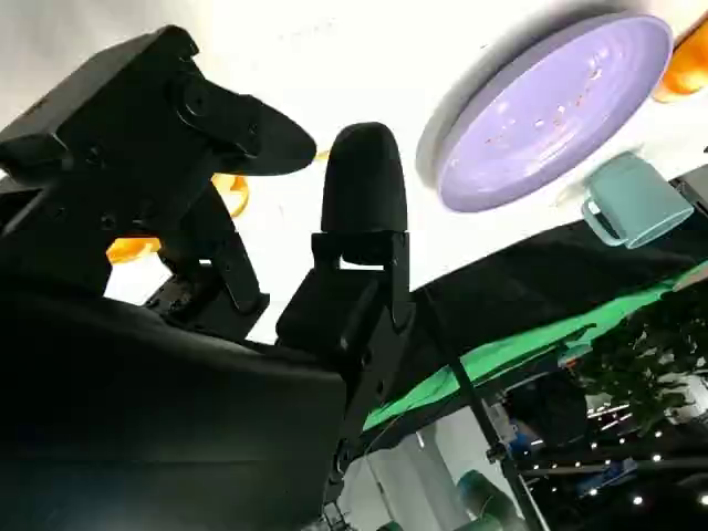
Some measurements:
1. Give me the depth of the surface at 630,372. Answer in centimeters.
334.8 cm.
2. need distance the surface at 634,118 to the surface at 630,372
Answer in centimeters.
358.4 cm.
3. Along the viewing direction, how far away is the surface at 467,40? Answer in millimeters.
258 mm.
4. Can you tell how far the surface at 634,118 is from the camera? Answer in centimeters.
43.9 cm.
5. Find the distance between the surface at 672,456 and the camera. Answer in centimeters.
471.3 cm.
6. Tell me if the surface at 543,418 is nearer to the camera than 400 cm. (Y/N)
Y.
